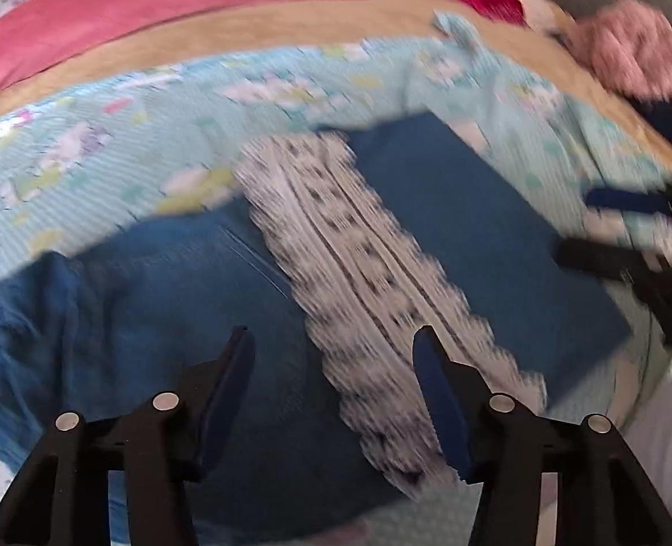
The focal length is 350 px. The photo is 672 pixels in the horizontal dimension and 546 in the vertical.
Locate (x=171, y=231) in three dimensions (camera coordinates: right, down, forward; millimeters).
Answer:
(-91, -22, 179)

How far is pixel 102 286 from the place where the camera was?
0.483 ft

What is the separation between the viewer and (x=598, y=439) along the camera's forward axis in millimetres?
57

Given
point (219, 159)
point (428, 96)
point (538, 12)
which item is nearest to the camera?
point (219, 159)

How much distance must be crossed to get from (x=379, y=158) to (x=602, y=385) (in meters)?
0.204

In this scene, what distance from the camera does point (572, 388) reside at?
0.147 meters

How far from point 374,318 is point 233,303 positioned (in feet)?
0.215

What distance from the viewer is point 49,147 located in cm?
25.3

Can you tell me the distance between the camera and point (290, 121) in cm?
28.1

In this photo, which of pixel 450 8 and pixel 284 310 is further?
pixel 450 8

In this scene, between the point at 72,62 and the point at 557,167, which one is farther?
the point at 72,62

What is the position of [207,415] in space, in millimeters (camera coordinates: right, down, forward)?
(-29, 33, 71)

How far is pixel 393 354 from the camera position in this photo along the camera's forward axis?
0.143 meters

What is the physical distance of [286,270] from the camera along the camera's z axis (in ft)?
0.545

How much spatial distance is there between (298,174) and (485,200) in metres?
0.122

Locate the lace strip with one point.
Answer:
(360, 286)

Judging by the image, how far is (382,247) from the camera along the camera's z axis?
0.176m

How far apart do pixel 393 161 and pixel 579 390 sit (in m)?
0.185
